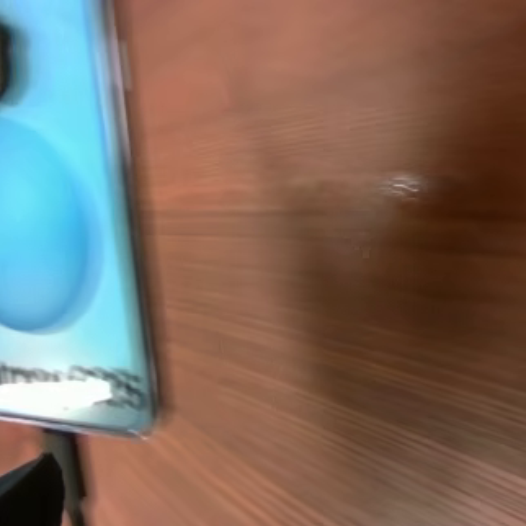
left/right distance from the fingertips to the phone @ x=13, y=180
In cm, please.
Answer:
left by 7 cm
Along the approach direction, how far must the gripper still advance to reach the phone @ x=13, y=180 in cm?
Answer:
5 cm
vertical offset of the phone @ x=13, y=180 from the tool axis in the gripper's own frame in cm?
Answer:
up by 4 cm
